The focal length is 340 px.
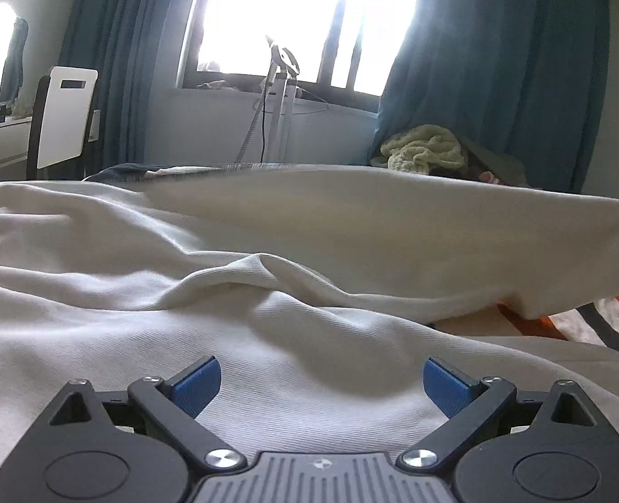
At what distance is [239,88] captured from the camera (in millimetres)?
1673

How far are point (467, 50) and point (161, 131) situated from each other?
1.69 metres

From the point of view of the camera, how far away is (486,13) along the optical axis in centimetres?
133.9

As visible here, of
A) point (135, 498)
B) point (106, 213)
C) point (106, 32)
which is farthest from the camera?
point (106, 32)

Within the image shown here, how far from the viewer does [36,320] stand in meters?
0.17

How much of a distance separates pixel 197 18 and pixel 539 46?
195.9cm

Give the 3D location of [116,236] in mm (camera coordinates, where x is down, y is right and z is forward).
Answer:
(-17, -180, 283)

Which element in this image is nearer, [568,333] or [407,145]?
[568,333]

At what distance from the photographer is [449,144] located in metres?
1.45

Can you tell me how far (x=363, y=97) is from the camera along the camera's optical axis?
1700mm

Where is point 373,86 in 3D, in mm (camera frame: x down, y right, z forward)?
(-922, 345, 1715)

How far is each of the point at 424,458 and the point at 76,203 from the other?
1.183 feet

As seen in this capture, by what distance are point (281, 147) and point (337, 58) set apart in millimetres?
631

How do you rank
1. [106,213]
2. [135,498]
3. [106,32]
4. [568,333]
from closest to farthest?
1. [135,498]
2. [106,213]
3. [568,333]
4. [106,32]

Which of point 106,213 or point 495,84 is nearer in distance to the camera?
point 106,213

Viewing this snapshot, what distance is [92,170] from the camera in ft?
5.06

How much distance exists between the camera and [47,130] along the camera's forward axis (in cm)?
90.9

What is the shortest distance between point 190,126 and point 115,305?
168.4 centimetres

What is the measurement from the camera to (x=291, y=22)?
64.29 inches

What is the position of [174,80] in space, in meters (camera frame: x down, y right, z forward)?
(-0.944, -0.730, 1.588)

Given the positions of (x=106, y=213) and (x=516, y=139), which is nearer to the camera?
(x=106, y=213)

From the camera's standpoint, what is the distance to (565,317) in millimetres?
406

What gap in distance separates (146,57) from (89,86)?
529 millimetres
